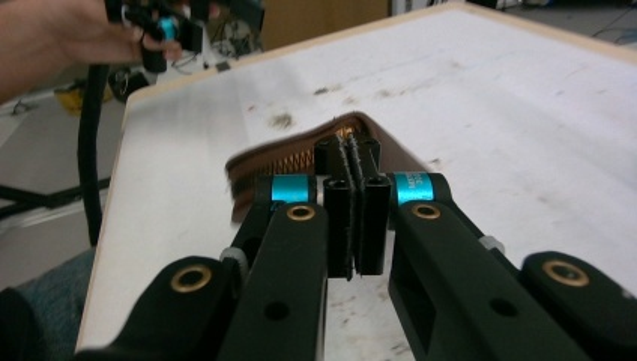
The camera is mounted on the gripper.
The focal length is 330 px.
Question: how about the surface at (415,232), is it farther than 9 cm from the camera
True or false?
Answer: false

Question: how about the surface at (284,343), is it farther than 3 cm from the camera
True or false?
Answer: true

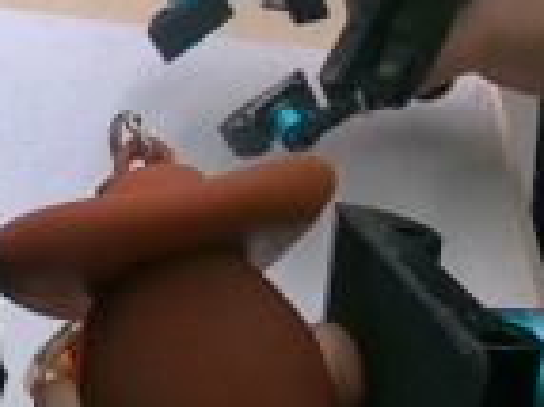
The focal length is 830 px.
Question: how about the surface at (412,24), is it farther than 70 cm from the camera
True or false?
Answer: false

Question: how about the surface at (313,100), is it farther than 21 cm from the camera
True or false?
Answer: true

